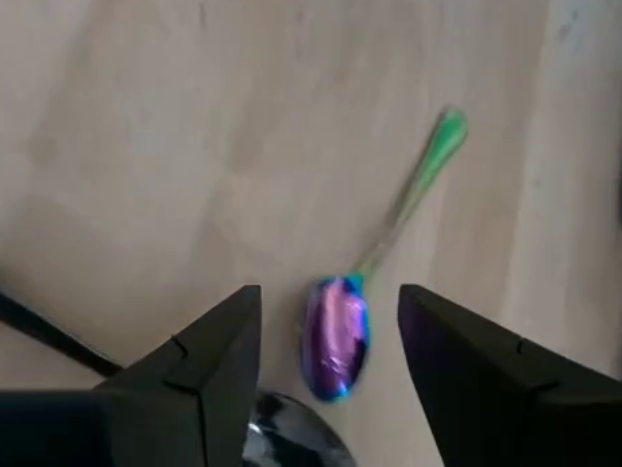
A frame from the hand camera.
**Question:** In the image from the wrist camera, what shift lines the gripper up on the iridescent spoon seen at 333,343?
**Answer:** 0.3cm to the right, 2.3cm down

